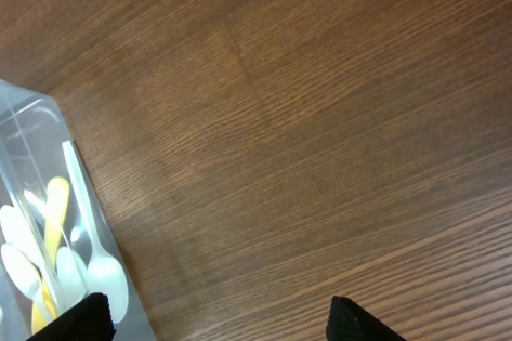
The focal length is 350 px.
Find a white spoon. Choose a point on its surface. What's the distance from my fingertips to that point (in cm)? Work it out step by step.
Where the fingertips would meet: at (217, 312), depth: about 9.5 cm
White spoon: at (107, 282), depth: about 30.6 cm
Forward = object depth - fingertip depth = 30.6 - 9.5 = 21.1 cm
Right of the fingertips: about -9.7 cm
Down from the fingertips: about 5.2 cm
Total distance = sqrt(forward^2 + right^2 + down^2) = sqrt(21.1^2 + (-9.7)^2 + 5.2^2) = 23.8 cm
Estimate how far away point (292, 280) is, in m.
0.28
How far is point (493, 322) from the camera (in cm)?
24.7
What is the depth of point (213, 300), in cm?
29.9
